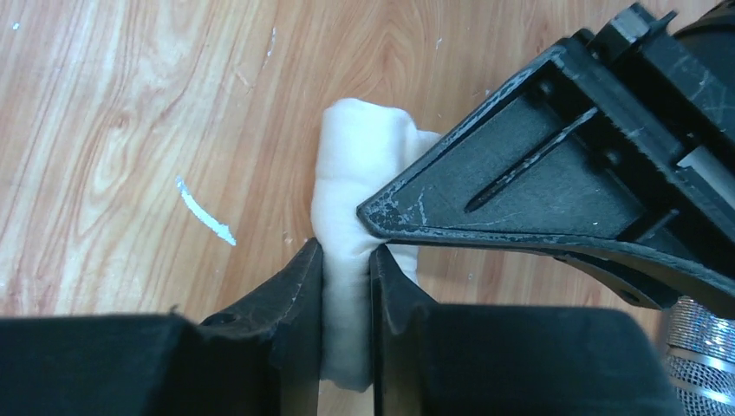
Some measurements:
Identify whichever of the surface at <682, 383> and the surface at <146, 36> lies farther from the camera.
A: the surface at <682, 383>
B: the surface at <146, 36>
A
Let me know the depth of the surface at <641, 29>.
A: 6.7 centimetres
B: 10.3 centimetres
C: 4.4 centimetres
B
The surface at <250, 208> to the surface at <641, 29>, how far?
A: 6.9 centimetres
B: 14.5 centimetres
B
The surface at <642, 105> is how far from the camera?
A: 11.3 centimetres
B: 20.0 centimetres
A
distance camera the surface at <282, 343>
A: 4.3 centimetres
B: 1.4 centimetres
C: 7.4 centimetres
D: 2.5 centimetres
C
Tell me the distance from the viewpoint to the surface at <550, 120>.
A: 35.8 centimetres
B: 12.5 centimetres
C: 17.7 centimetres
D: 25.2 centimetres
B
